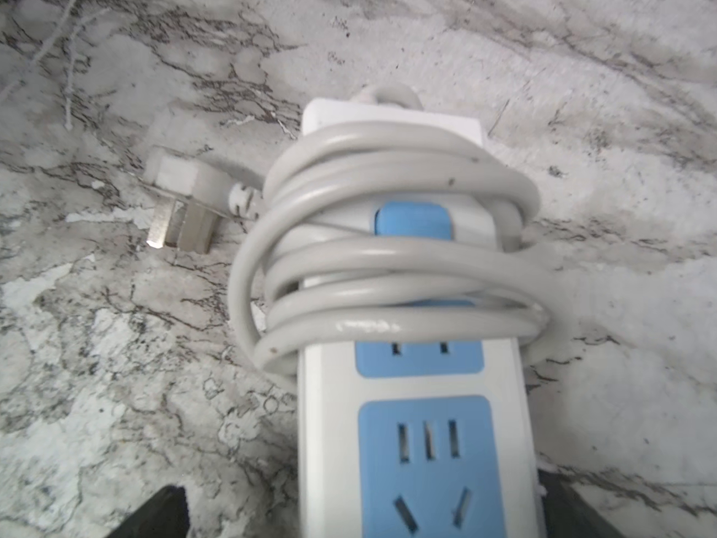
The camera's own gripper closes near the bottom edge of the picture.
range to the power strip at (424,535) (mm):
79
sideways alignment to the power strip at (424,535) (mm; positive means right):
12
